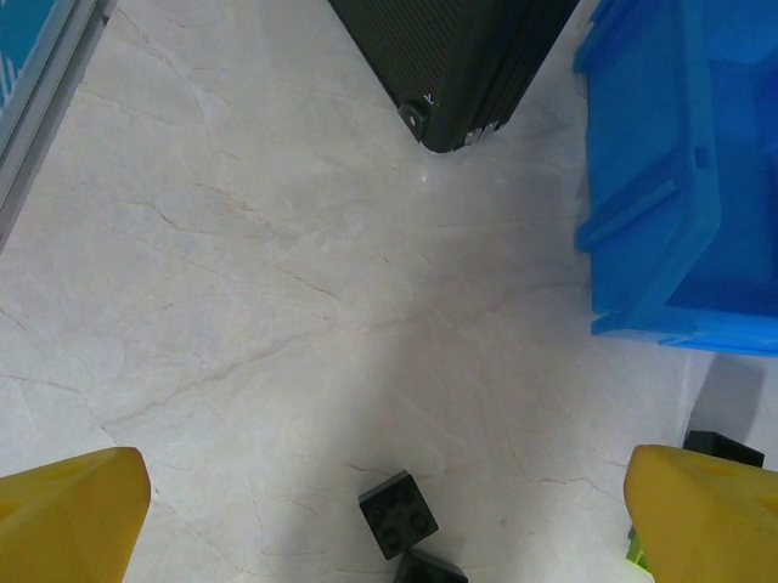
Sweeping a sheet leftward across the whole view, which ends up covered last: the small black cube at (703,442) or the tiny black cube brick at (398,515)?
the tiny black cube brick
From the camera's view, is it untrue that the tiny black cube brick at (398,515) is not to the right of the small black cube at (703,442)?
no
